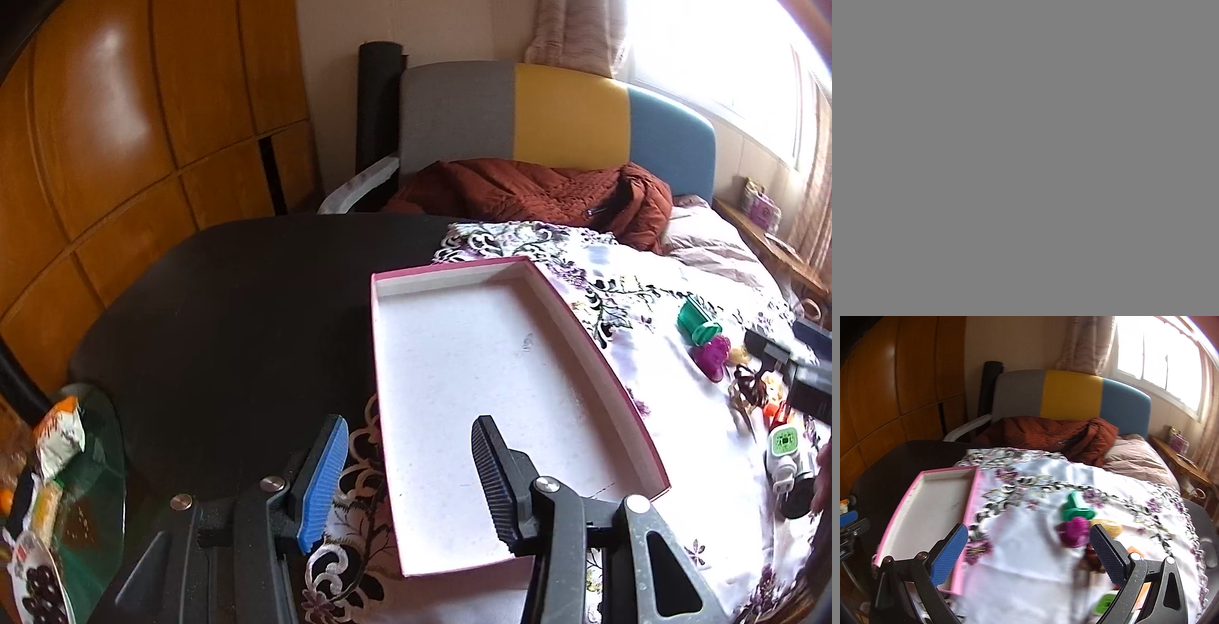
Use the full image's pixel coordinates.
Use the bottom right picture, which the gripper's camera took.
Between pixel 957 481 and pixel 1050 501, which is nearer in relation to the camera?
pixel 1050 501

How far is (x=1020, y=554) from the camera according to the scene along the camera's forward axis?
217mm

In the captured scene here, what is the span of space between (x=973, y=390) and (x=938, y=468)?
48.14 inches

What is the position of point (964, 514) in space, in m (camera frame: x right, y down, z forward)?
(-0.131, 0.066, 0.271)

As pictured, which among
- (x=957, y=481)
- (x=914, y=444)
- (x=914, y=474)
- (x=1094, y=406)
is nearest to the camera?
(x=957, y=481)

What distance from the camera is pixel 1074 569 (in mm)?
196

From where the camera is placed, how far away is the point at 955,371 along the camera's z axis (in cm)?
97.0

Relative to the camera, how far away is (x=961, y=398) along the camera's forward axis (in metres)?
1.20

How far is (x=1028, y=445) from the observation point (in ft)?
2.04

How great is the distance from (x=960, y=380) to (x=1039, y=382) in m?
0.88

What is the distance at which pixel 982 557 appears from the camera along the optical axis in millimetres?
207

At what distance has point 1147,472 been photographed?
0.45 m

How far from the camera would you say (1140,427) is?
2.304 feet

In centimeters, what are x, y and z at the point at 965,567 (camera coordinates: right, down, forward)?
(-10.4, 13.8, 19.2)

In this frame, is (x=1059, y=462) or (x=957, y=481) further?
(x=1059, y=462)

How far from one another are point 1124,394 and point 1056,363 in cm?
56.3

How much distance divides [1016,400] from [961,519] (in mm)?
906
